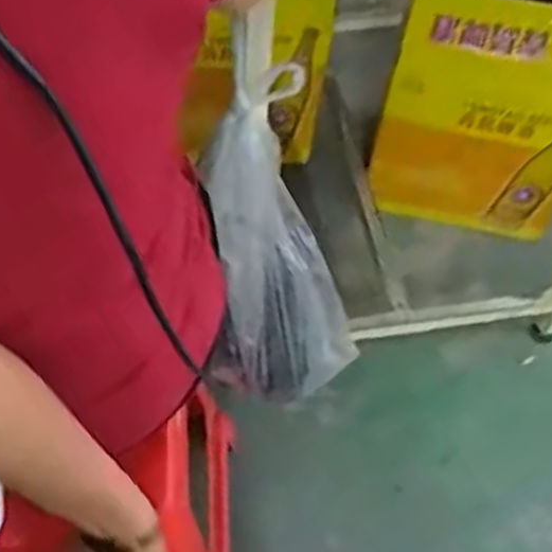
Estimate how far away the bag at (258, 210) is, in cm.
83.7
